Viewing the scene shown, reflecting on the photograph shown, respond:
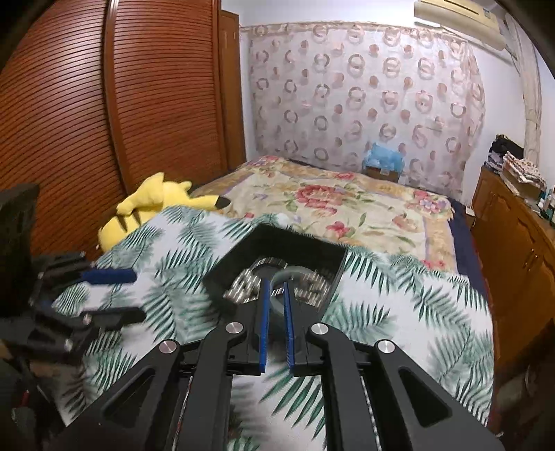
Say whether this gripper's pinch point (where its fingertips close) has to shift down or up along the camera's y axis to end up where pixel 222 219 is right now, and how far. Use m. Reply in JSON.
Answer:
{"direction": "up", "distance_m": 0.065}

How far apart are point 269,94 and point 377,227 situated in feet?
5.910

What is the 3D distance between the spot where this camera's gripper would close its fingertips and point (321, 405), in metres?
0.139

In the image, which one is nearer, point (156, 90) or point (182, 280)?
point (182, 280)

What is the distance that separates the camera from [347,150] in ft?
6.064

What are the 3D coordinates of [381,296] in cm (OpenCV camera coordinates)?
(14.0, 8.3, 25.3)

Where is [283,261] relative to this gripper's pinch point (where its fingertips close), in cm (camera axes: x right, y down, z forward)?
(0.8, 0.2, 17.5)

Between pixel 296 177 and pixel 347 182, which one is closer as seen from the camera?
pixel 347 182

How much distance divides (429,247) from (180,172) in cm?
129.6

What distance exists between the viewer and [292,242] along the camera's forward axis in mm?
287

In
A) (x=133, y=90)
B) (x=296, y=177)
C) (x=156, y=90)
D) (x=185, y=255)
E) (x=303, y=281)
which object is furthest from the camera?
(x=296, y=177)

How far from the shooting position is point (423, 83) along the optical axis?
3.716 ft

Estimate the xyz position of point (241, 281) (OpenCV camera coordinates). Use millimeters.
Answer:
(-44, 60, 263)

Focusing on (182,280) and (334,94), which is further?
(334,94)

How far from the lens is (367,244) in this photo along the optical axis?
769mm

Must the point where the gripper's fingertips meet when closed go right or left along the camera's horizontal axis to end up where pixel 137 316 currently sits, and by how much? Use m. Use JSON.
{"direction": "left", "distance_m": 0.110}

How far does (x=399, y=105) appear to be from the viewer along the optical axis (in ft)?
4.512

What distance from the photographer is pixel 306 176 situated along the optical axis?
4.318ft

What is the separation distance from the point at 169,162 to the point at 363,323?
3.710 feet

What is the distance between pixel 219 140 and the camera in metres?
1.270

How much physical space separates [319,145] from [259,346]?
7.014 feet

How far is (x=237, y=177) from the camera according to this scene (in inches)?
48.69

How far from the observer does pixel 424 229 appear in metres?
0.831

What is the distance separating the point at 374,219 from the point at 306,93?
4.928ft

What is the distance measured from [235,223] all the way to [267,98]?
2.037 metres

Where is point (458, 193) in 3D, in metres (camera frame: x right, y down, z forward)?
(1.684, -0.375, 1.417)

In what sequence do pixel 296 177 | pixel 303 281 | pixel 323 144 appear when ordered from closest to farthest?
pixel 303 281, pixel 296 177, pixel 323 144
